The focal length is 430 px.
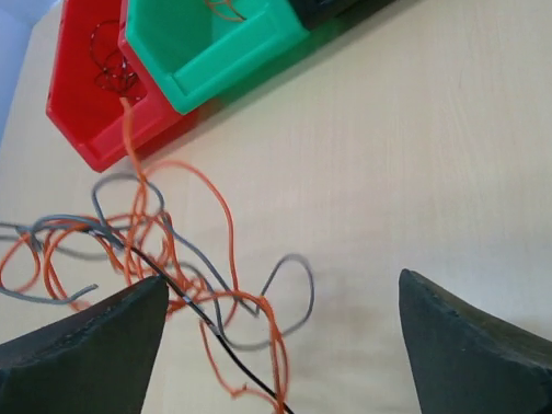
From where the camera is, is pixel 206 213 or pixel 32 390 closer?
pixel 32 390

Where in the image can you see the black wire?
[260, 382]

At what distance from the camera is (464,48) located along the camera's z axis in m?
0.231

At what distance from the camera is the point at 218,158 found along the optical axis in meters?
0.340

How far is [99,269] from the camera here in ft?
1.325

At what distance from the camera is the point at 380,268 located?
8.75 inches

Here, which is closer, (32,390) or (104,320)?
(32,390)

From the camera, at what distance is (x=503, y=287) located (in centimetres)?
18.1

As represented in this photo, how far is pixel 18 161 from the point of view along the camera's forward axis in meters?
0.636

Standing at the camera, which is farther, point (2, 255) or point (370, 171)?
point (2, 255)

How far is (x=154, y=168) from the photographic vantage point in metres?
0.393

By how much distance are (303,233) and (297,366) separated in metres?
0.077

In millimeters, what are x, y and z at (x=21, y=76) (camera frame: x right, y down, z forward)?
(-429, -220, 756)

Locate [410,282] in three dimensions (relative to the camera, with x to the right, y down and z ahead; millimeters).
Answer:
(43, 24, 135)

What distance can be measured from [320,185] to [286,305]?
75 mm

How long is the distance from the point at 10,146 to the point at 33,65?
14.8 cm

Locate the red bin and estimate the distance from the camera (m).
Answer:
[81,112], 0.415 m

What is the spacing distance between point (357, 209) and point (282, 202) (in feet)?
0.189

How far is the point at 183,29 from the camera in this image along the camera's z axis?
0.370 meters
